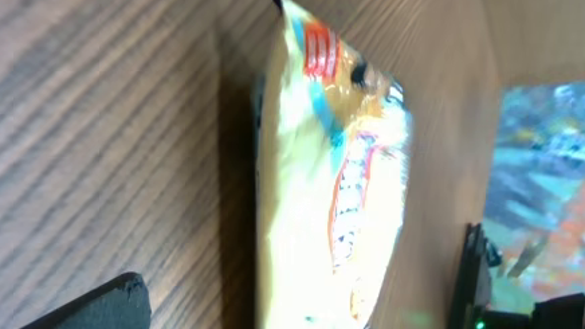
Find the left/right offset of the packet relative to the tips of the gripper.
left 1.2 centimetres
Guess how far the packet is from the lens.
23.5 centimetres
